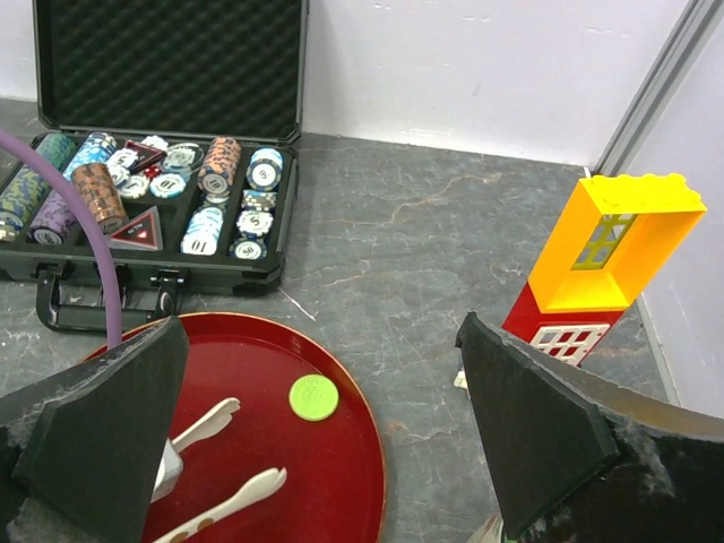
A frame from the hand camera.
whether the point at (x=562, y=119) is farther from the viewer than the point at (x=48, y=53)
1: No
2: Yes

2

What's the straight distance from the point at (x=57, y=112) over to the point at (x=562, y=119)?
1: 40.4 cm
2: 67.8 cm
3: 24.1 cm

2

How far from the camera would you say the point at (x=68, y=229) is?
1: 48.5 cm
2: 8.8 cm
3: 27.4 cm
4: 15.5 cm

1

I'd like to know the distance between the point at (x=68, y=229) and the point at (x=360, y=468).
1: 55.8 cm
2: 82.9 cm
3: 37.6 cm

3

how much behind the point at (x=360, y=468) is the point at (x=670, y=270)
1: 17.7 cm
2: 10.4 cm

1

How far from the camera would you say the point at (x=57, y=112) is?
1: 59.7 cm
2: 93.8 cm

1

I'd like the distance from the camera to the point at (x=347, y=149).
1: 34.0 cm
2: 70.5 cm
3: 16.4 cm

2

